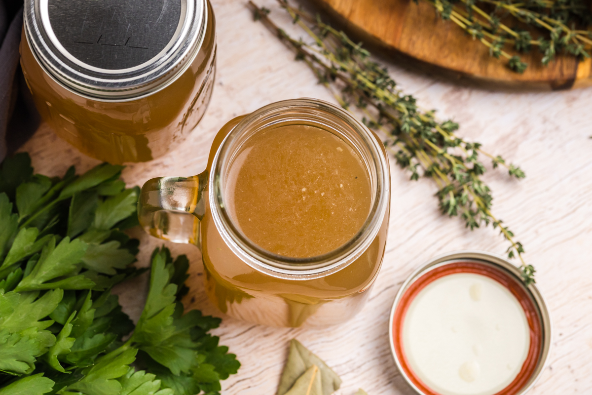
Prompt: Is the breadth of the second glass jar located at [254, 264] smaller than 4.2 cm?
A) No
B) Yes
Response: A) No

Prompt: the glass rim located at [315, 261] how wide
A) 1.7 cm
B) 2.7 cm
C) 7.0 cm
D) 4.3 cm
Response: C) 7.0 cm

